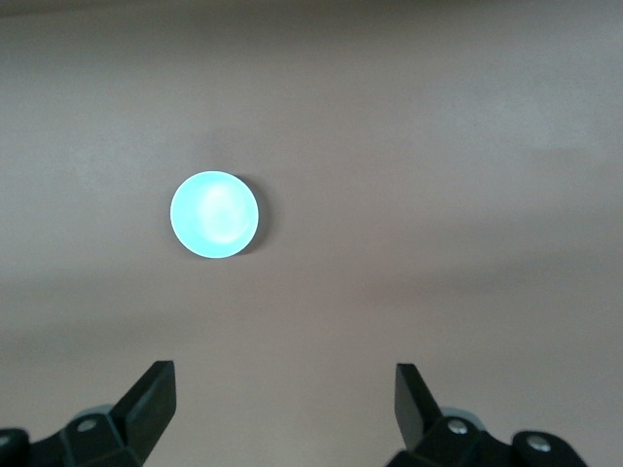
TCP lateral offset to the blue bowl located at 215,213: Left: 5 inches
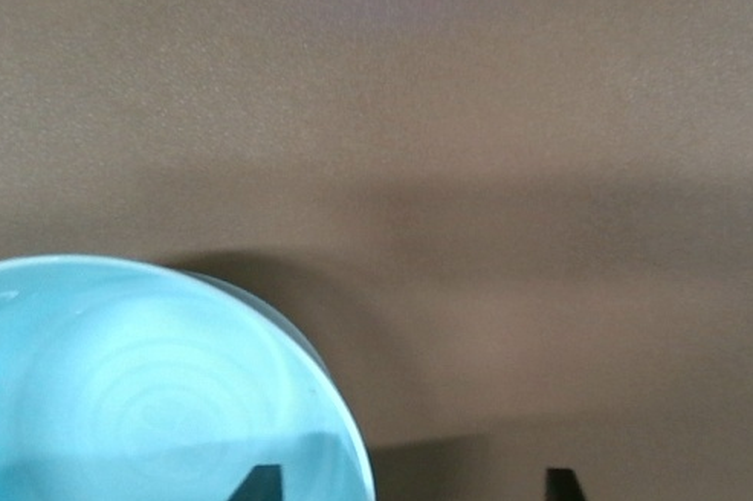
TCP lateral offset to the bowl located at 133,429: Left: 3 inches
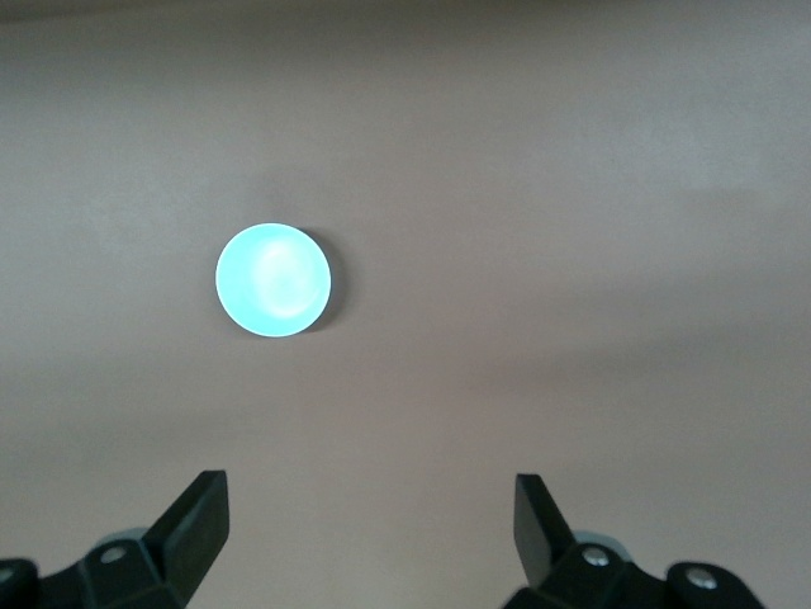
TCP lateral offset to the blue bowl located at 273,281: Left: 5 inches
